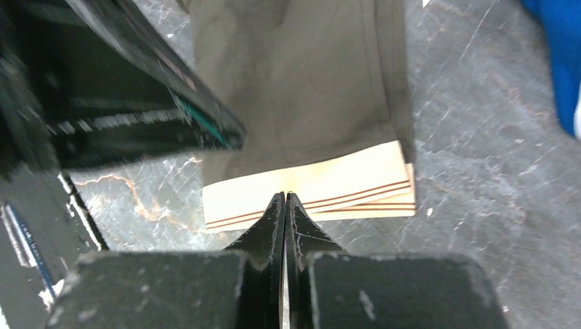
Is the distance from the camera to the spot at pixel (423, 187) greater than the distance to the spot at pixel (270, 111)? Answer: no
In this picture, how far from the camera is the spot at pixel (181, 222)? Give it in mm. Answer in a sentence. Answer: Its depth is about 246 millimeters.
Let me know the depth of the spot at pixel (151, 142). Give it in mm. Tell me briefly. Answer: 132 millimeters.
